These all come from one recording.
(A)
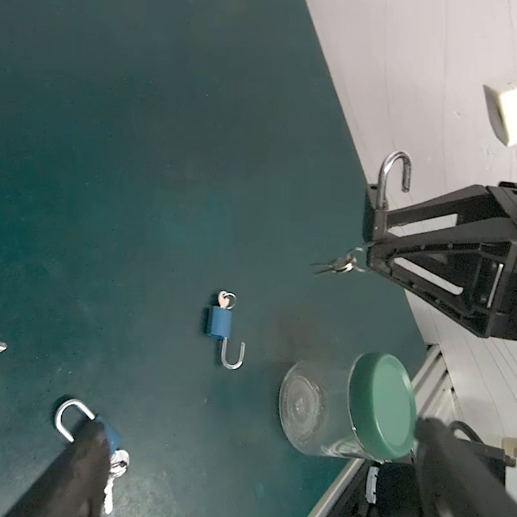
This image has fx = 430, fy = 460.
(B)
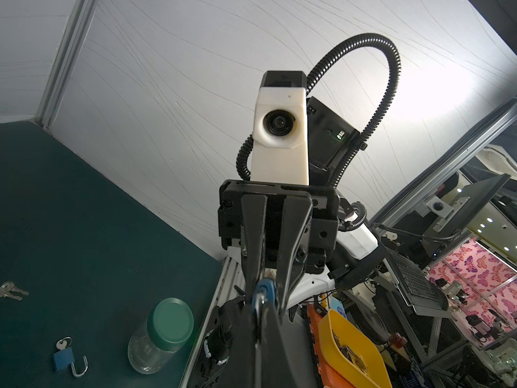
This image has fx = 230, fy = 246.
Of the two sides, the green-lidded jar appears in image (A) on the right.
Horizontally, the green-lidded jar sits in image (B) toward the left.
